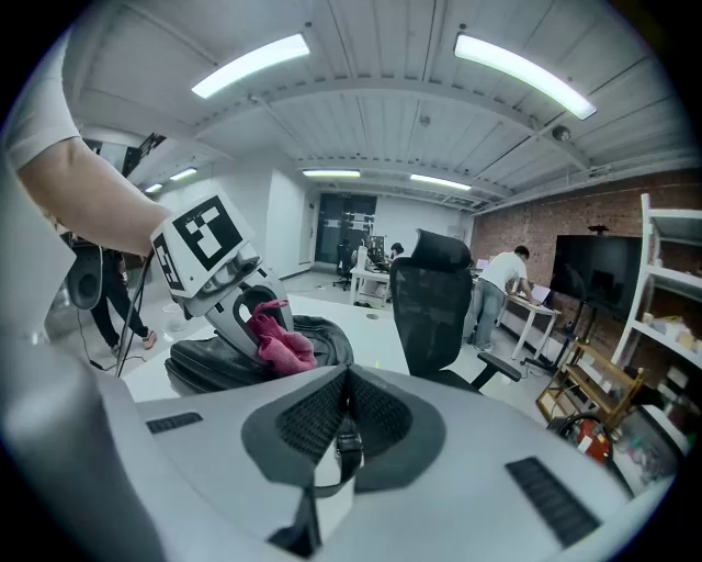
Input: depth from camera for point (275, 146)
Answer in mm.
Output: 2526 mm
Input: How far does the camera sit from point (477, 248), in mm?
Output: 3884 mm
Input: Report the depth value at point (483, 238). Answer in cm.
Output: 363.9 cm
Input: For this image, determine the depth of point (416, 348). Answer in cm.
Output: 71.4 cm
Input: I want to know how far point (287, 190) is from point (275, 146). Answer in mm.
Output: 959 mm
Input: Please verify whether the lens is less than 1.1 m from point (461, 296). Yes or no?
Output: Yes
